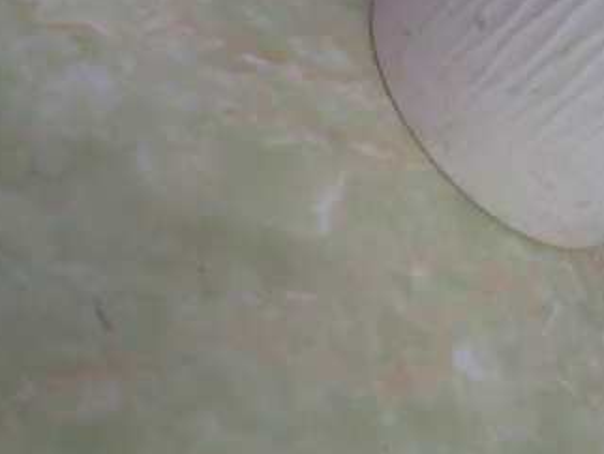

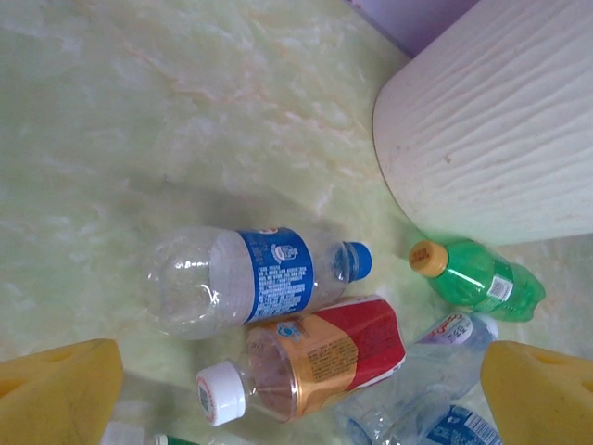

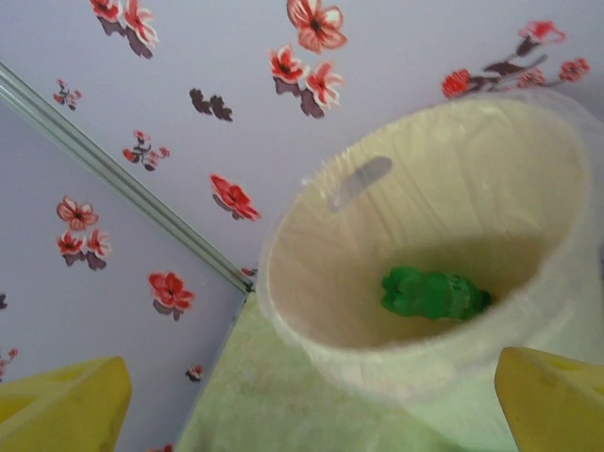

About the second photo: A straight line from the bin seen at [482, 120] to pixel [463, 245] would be 11.8 cm long.
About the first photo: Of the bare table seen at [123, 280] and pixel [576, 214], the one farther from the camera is pixel [576, 214].
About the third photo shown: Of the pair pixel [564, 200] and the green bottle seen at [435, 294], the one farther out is the green bottle seen at [435, 294].
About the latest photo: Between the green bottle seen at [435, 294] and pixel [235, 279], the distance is 56.9 cm.
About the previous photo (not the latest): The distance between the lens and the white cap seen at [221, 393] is 18.9 cm.
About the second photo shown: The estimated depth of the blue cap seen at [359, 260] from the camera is 26.7 cm.
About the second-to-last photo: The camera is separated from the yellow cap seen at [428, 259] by 31.2 cm.
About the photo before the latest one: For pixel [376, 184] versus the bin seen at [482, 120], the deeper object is pixel [376, 184].
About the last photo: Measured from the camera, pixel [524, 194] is 35.5 cm away.
